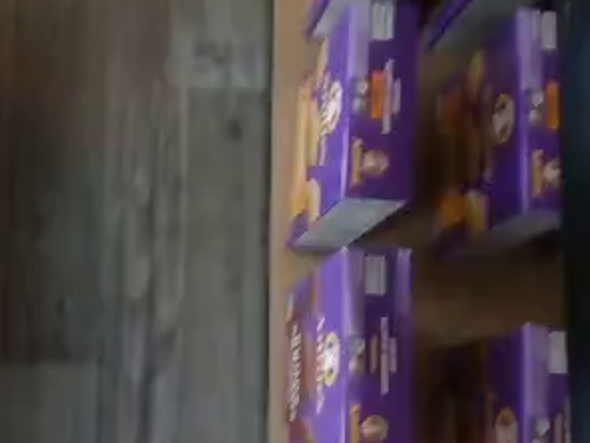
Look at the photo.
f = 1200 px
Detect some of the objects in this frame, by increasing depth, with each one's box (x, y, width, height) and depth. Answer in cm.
- purple box: [295, 0, 124, 249]; 79.5 cm
- purple box: [437, 10, 125, 241]; 84.8 cm

